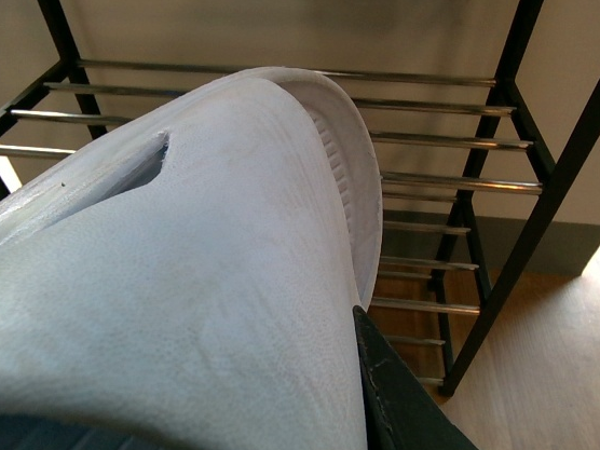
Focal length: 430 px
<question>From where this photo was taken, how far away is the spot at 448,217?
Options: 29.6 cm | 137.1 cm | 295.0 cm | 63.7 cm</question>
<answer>63.7 cm</answer>
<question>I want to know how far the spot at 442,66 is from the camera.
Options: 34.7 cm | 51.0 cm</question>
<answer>51.0 cm</answer>
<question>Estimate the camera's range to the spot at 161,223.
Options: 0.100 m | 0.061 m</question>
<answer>0.061 m</answer>
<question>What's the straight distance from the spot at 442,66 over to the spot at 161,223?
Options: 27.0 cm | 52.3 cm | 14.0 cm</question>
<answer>52.3 cm</answer>
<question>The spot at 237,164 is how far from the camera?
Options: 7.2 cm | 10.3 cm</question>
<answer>7.2 cm</answer>
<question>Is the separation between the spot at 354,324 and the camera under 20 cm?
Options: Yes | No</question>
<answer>Yes</answer>
